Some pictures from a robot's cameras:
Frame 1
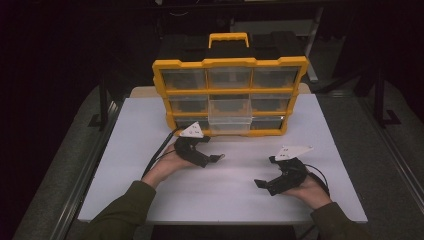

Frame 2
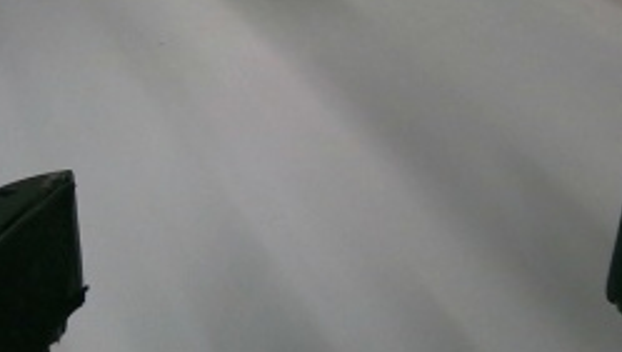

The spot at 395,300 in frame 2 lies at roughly 5.5 inches from the camera.
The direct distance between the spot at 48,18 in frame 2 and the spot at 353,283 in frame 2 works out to 6.2 inches.
